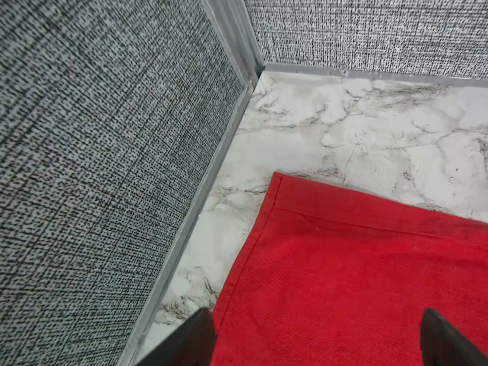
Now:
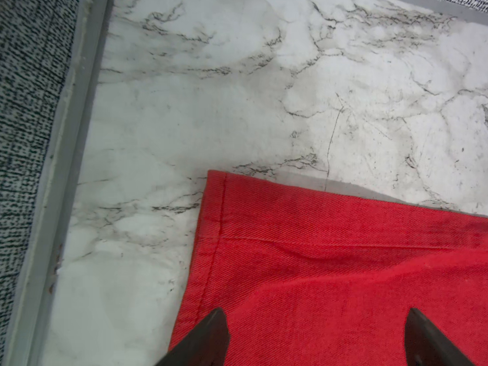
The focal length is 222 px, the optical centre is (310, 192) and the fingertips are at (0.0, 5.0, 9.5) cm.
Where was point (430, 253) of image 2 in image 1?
[418, 238]
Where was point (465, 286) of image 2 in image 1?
[456, 274]
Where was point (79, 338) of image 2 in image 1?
[198, 249]
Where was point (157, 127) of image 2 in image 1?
[255, 153]
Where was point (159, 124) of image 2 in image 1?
[256, 151]
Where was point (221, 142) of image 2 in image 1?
[283, 160]
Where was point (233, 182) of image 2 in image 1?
[286, 179]
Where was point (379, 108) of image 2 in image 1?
[385, 142]
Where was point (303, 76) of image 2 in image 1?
[335, 127]
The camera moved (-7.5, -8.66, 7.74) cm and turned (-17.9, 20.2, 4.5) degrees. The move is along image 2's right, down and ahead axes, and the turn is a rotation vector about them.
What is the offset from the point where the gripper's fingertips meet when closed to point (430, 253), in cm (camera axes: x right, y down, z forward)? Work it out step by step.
Match in image 1: (418, 238)
Lens distortion: small
Corrected for the turn = (418, 238) rotated by (17.9, -20.2, -4.5) degrees = (332, 161)
Shift in x = 332 - 430 = -98 px
Pixels from centre = 332 - 310 = 22 px
Depth = (focal length * move right - pixels from centre * move ahead) / shift = (222 * (-7.5) - 22 * 7.74) / (-98) = (-1665 - 170.28) / (-98) = -1835.28 / (-98) = 18.7 cm
Right of the camera ~ 10.1 cm
Down from the camera ~ 4.8 cm
Offset = (right, down, depth) - fingertips = (10.1, 4.8, 18.7) - (0.0, 5.0, 9.5) = (10.1, -0.2, 9.2) cm
Between the fingers? no
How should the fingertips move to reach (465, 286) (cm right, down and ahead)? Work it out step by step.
Match in image 1: (456, 274)
Lens distortion: small
Corrected for the turn = (456, 274) rotated by (17.9, -20.2, -4.5) degrees = (359, 188)
Shift in x = 359 - 465 = -106 px
Pixels from centre = 359 - 310 = 49 px
Depth = (focal length * move right - pixels from centre * move ahead) / shift = (222 * (-7.5) - 49 * 7.74) / (-106) = (-1665 - 379.26) / (-106) = -2044.26 / (-106) = 19.3 cm
Right of the camera ~ 13.5 cm
Down from the camera ~ 7.6 cm
Offset = (right, down, depth) - fingertips = (13.5, 7.6, 19.3) - (0.0, 5.0, 9.5) = (13.5, 2.6, 9.8) cm
Between the fingers? no
